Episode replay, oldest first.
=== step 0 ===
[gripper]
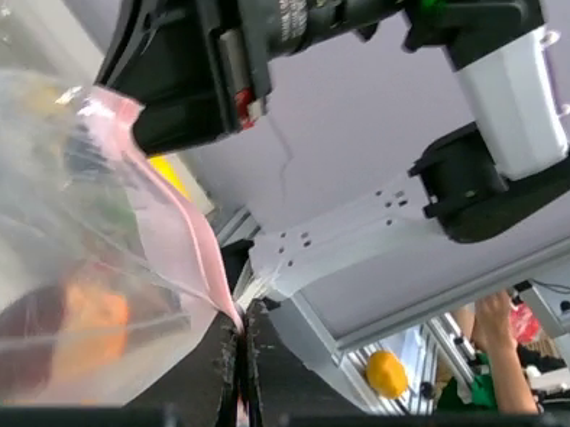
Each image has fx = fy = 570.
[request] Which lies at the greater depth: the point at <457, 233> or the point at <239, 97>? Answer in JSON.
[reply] {"answer": "point at <457, 233>"}
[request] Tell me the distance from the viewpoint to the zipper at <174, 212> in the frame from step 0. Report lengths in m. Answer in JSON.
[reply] {"answer_m": 0.125}
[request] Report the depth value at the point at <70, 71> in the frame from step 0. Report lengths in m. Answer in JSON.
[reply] {"answer_m": 0.757}
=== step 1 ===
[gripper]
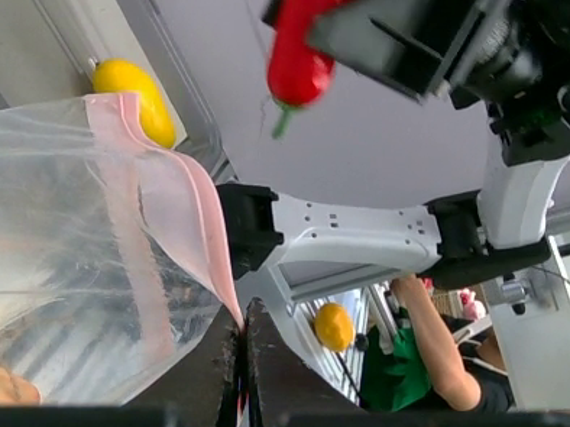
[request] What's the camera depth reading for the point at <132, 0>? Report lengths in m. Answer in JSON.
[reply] {"answer_m": 0.744}
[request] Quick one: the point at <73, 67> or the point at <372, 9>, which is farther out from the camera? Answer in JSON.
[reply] {"answer": "point at <73, 67>"}
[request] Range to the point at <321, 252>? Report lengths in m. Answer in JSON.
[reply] {"answer_m": 0.578}
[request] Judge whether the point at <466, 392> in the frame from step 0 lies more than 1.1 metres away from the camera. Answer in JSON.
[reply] {"answer": true}
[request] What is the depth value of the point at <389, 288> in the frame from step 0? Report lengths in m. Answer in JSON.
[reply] {"answer_m": 0.927}
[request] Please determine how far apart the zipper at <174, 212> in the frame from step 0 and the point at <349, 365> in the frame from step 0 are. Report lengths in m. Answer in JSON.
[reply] {"answer_m": 0.915}
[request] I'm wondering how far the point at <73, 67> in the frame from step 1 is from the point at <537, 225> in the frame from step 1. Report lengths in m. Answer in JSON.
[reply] {"answer_m": 0.488}
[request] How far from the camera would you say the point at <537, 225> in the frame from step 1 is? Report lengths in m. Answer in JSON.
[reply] {"answer_m": 0.530}
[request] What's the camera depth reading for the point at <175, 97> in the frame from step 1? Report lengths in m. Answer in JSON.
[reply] {"answer_m": 0.791}
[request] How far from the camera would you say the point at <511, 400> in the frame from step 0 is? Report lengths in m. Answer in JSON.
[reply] {"answer_m": 1.324}
